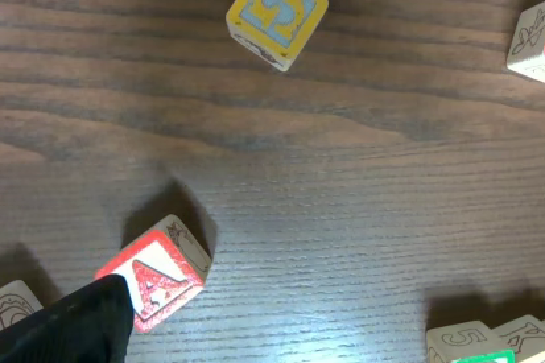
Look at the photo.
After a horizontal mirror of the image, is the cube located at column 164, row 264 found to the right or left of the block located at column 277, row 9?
right
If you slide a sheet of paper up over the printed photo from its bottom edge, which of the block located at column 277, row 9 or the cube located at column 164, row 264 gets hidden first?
the cube
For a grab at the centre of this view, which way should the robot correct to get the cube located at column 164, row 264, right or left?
left
